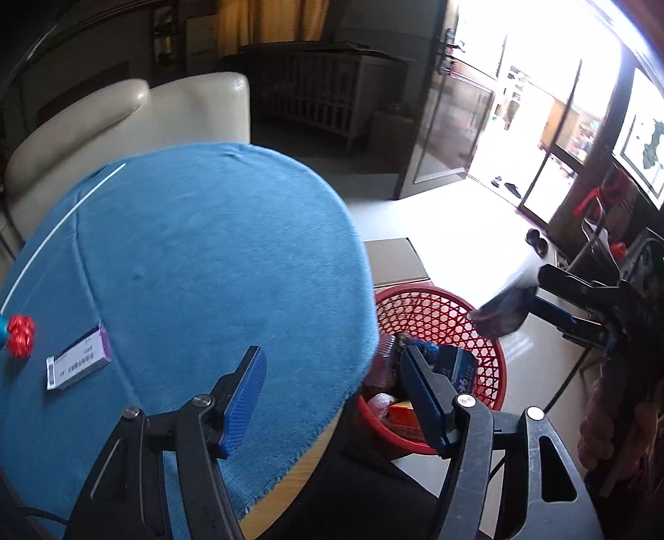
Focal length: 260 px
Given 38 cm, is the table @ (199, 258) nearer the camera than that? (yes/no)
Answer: Yes
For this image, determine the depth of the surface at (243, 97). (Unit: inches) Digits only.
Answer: 26.5
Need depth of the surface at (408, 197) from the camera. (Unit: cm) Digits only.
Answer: 152.5
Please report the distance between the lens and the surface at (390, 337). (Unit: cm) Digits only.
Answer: 40.0
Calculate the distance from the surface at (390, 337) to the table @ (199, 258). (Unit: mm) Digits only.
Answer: 309
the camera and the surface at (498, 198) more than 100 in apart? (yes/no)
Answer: No
